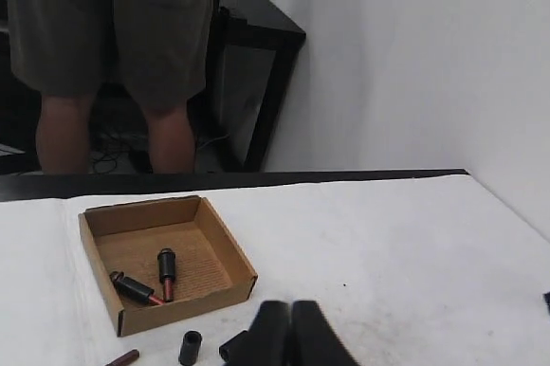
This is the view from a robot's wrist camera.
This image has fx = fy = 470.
Width of the box please. I need it in centimeters. 15.8 cm wide.
Of the two, the sleeves and the box, which is closest to the camera? The sleeves, it seems.
